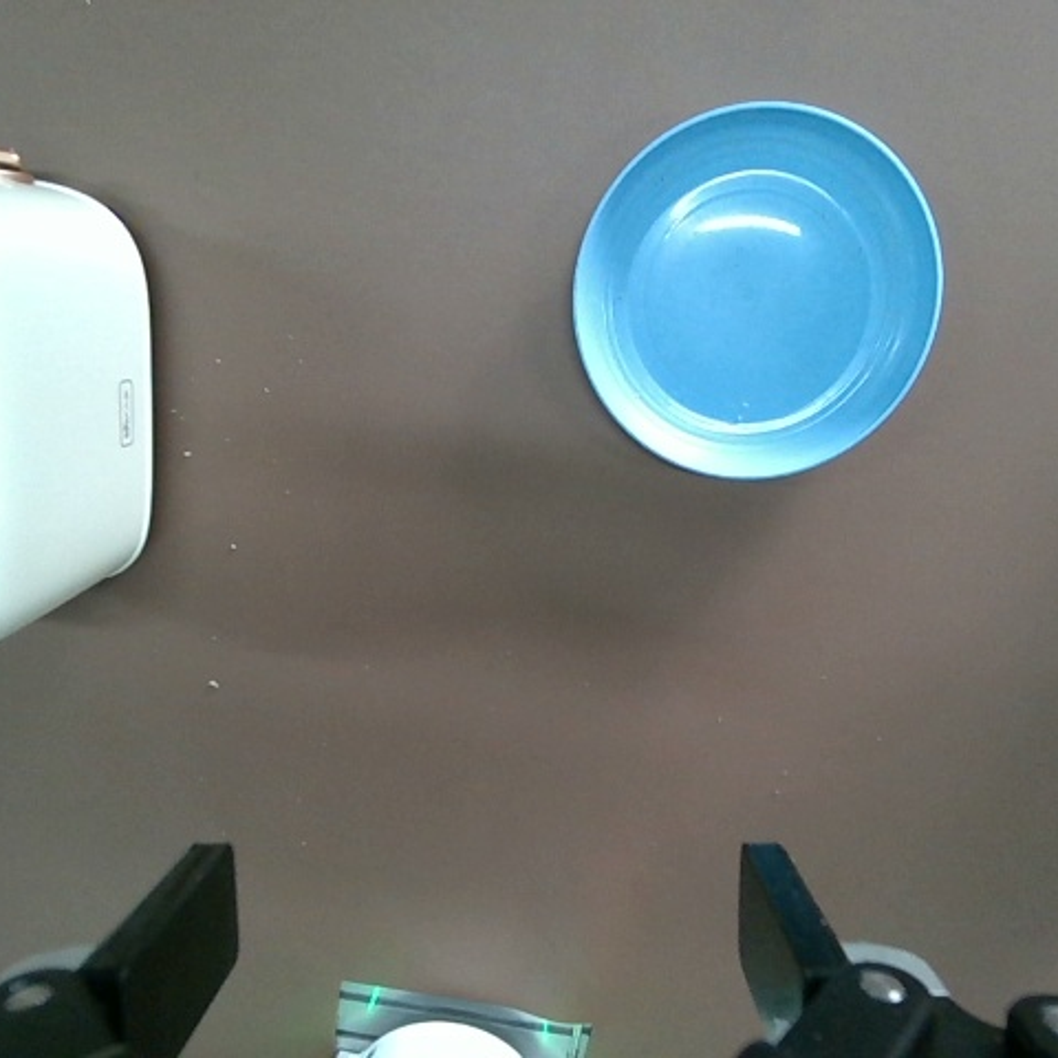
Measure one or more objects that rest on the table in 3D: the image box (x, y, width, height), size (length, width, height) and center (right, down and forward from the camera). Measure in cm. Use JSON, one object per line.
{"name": "blue plate", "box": [573, 104, 370, 374], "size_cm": [19.2, 19.2, 2.4], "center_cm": [12.4, -12.8, 47.4]}

